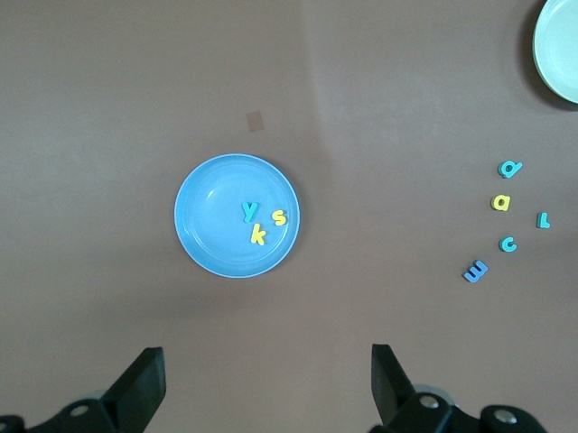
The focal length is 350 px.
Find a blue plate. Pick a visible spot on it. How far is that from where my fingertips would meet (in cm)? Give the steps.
Where the fingertips would meet: pixel (269, 352), depth ≈ 16.4 cm
Blue plate: pixel (211, 225), depth ≈ 57.1 cm
Forward = object depth - fingertip depth = 57.1 - 16.4 = 40.7 cm
Right of the fingertips ≈ -12.0 cm
Down from the fingertips ≈ -5.5 cm
Straight-line distance = √(forward² + right² + down²) = √(40.7² + (-12.0)² + (-5.5)²) = 42.8 cm
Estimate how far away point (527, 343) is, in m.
0.603
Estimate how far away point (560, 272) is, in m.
0.585
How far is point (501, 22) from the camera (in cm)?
53.0
